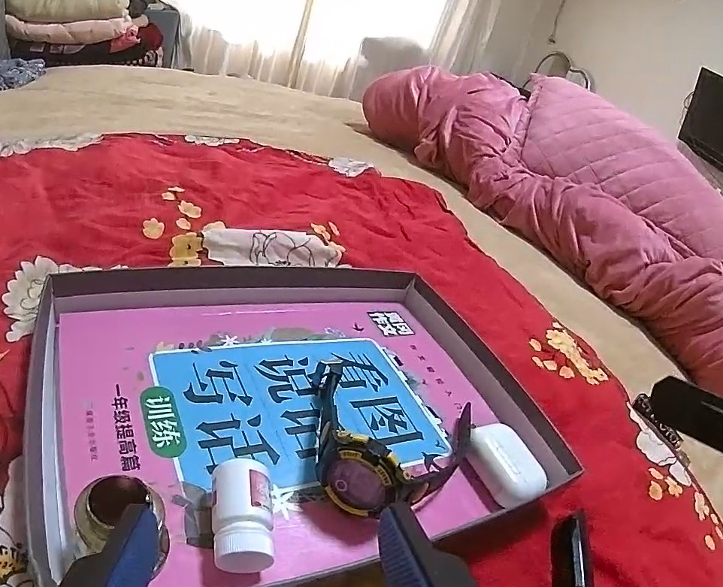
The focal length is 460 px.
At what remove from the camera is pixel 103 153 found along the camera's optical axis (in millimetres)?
506

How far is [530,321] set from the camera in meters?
0.512

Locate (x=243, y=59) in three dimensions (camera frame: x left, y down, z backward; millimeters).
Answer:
(626, -1460, -2494)

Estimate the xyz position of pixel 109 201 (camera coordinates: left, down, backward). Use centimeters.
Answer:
(24.5, -10.3, -41.0)

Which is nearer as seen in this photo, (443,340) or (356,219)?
(443,340)

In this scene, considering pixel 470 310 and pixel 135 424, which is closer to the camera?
pixel 135 424

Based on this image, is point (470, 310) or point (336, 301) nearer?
point (336, 301)

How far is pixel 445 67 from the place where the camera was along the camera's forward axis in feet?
9.615

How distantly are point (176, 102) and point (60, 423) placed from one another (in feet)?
3.283

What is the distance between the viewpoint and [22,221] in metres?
0.343

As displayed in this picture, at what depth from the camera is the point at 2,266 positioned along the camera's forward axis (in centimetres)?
27.4

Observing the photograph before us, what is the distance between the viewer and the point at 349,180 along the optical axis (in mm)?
706

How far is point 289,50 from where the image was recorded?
2518mm

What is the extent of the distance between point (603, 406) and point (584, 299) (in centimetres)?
33.9

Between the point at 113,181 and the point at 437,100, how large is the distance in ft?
2.636

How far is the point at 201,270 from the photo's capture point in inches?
12.27

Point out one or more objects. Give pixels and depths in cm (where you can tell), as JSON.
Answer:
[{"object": "glass jar", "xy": [116, 505]}, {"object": "tray", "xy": [488, 357], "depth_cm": 34.3}]

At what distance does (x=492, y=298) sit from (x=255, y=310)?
0.986 ft
